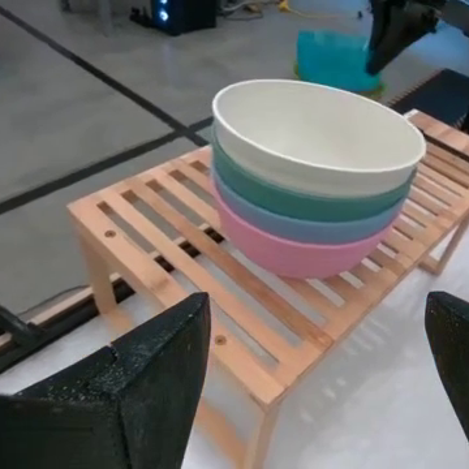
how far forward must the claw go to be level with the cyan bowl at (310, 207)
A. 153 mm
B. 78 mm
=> A
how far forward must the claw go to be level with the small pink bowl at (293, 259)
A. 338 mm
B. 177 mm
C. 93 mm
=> B
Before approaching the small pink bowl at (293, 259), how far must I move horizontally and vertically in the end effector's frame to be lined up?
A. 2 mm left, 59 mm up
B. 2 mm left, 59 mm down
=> B
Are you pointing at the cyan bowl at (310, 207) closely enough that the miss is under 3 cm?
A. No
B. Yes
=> B
